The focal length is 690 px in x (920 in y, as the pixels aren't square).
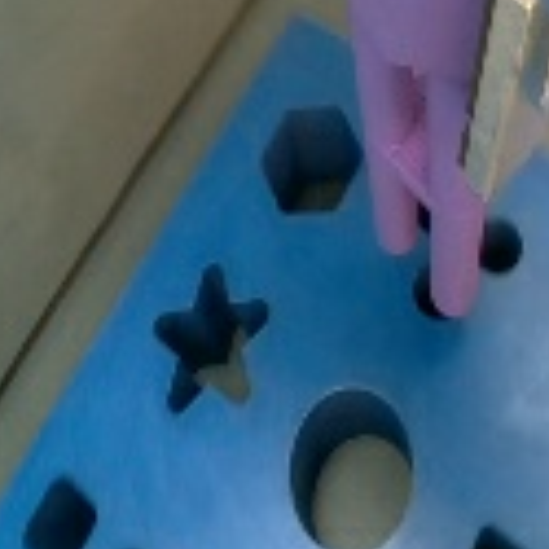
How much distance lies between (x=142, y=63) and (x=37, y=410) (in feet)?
0.445

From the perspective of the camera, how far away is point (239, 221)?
0.284 m

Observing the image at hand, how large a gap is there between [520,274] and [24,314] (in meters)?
0.228

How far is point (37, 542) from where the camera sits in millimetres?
267

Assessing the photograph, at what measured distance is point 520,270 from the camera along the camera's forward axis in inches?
9.91

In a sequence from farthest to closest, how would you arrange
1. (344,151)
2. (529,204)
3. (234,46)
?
1. (234,46)
2. (344,151)
3. (529,204)

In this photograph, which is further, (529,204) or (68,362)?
(68,362)

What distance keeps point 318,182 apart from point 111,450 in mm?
134

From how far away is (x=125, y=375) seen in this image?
27.4cm

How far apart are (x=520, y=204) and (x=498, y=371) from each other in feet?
0.170

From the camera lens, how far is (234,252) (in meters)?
0.280

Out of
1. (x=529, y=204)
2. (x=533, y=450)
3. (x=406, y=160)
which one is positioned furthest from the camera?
(x=529, y=204)

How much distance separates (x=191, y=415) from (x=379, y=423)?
73 millimetres

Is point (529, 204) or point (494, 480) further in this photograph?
point (529, 204)

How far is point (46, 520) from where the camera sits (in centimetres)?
27.0

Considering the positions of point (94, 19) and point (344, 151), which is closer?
point (344, 151)

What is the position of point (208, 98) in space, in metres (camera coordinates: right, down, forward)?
(-0.035, -0.071, 0.370)

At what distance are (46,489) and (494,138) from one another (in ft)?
0.649

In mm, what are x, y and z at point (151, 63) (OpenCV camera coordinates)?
(-63, -82, 357)

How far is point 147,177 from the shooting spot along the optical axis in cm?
36.2

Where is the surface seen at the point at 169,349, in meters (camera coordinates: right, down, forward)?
(-0.043, 0.023, 0.295)

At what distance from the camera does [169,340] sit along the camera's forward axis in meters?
0.292

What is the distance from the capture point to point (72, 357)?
0.338 m
